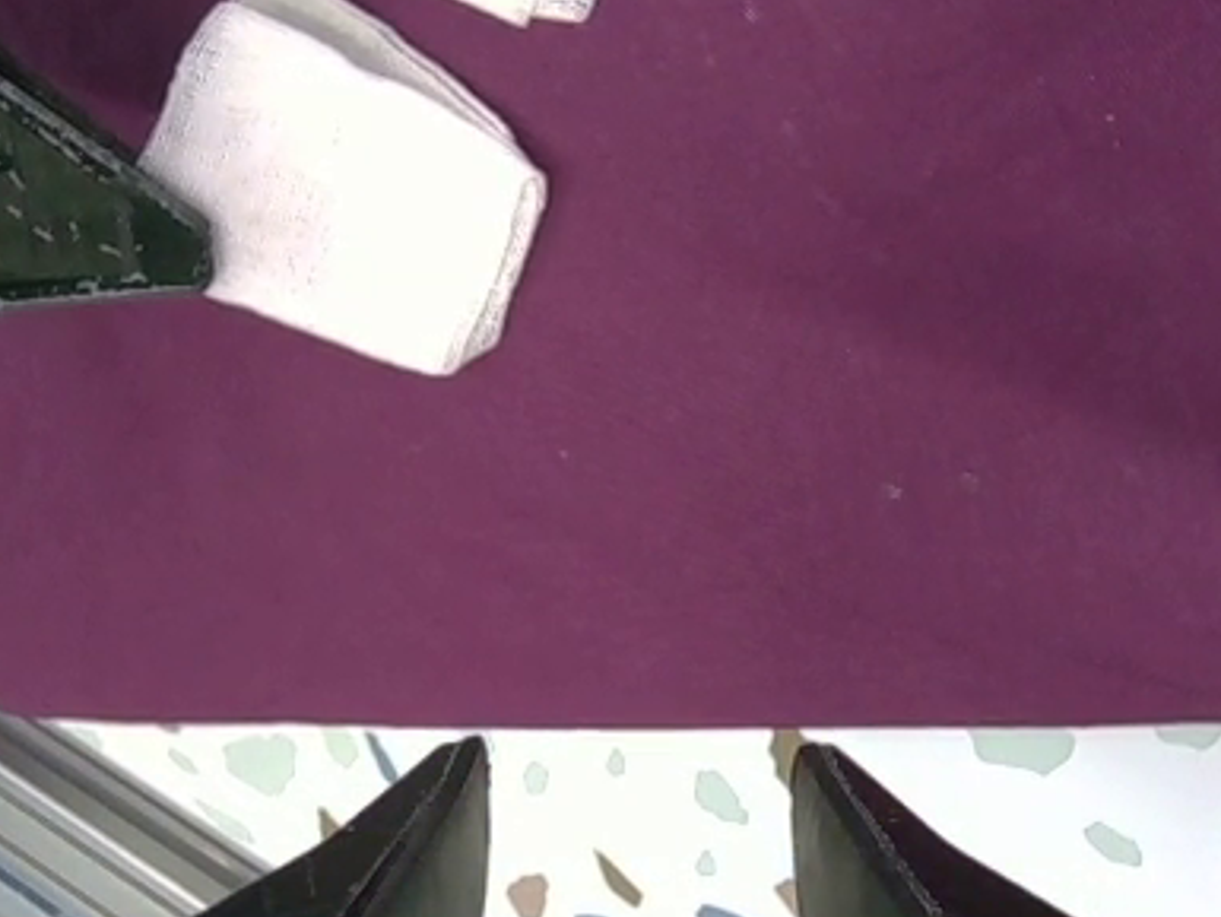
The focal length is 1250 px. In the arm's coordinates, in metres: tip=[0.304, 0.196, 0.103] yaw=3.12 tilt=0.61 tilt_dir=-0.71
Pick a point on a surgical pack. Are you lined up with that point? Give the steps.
Surgical pack: at (356, 185)
Where the gripper would land if it went straight down: (887, 502)
Gap right in the image ≈ -0.100 m
Gap up in the image ≈ 0.048 m
Image right, in the arm's axes = (cos(yaw), sin(yaw)) = (cos(3.12), sin(3.12)) = (-1.000, 0.022)
Image up, in the arm's axes = (-sin(yaw), cos(yaw)) = (-0.022, -1.000)
Move = gap right · image right + gap up · image up = -0.100 · (-1.000, 0.022) + 0.048 · (-0.022, -1.000) = (0.099, -0.050) m
Target = tip + move = (0.304, 0.196) + (0.099, -0.050) = (0.403, 0.146) m
Length of the move = √(0.099² + (-0.050)²) = 0.111 m
Lined up (within 0.02 m)? 0.111 ≥ 0.02, so no
